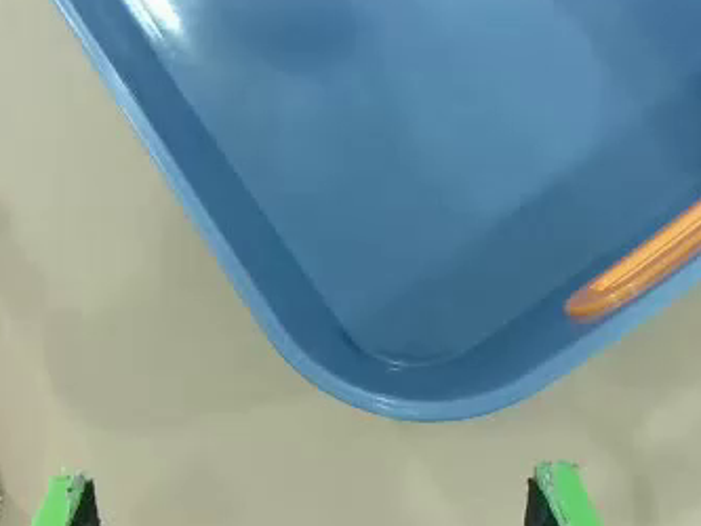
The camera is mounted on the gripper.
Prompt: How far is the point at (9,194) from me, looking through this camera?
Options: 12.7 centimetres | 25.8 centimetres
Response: 25.8 centimetres

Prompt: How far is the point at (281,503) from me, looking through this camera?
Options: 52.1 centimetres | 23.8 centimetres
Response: 23.8 centimetres

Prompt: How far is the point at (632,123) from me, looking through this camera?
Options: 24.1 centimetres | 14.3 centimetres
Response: 24.1 centimetres

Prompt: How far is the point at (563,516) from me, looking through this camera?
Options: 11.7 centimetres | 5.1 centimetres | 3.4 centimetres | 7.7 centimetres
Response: 11.7 centimetres

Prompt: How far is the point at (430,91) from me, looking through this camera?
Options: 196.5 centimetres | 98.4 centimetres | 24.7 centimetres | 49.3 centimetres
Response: 24.7 centimetres

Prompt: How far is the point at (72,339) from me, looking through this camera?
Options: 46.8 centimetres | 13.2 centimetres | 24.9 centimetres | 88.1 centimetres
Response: 24.9 centimetres

